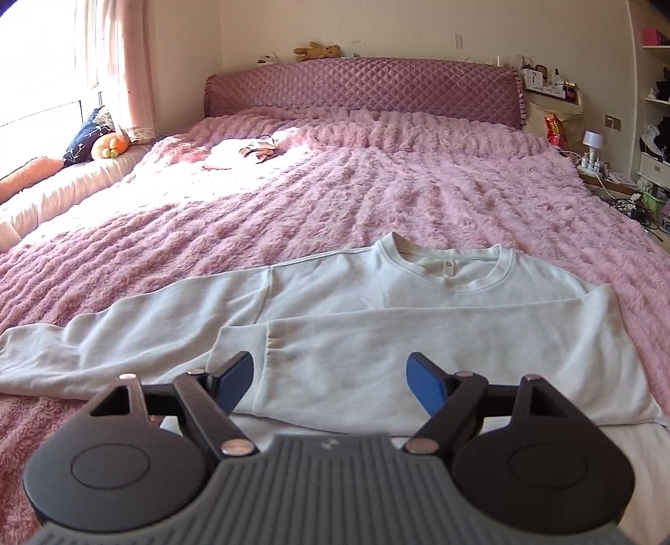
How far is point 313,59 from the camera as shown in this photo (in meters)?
1.72

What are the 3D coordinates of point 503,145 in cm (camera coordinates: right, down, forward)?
(78.2, -62.0, 116.6)

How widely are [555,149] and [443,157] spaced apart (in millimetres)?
595

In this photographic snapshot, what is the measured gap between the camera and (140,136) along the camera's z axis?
1.26 meters

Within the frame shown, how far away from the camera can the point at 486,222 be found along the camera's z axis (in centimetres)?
51.4

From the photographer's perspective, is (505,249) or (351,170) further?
(351,170)

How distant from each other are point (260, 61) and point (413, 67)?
1110 mm

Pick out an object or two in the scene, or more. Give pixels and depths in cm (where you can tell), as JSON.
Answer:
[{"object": "white long-sleeved sweatshirt", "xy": [377, 302], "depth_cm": 34.0}, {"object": "quilted purple headboard", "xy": [359, 87], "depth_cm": 162.0}, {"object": "pink fluffy bedspread", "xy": [335, 188], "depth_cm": 77.5}, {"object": "orange plush", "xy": [109, 144], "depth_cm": 118.6}, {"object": "cluttered nightstand", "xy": [603, 167]}, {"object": "teddy bear", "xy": [318, 51], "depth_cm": 169.8}]

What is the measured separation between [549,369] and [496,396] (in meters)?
0.22

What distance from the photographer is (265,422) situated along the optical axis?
0.22 metres

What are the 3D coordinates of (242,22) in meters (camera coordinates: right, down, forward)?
(-0.663, -1.966, 1.696)

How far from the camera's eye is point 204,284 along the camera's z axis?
0.39 meters

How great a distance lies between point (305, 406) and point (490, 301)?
240 mm

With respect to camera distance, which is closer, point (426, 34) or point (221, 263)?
point (221, 263)

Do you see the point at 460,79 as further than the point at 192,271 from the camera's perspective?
Yes

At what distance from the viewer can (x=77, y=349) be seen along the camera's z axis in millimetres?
284

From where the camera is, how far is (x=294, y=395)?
243 mm

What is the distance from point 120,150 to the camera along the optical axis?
1.24 metres
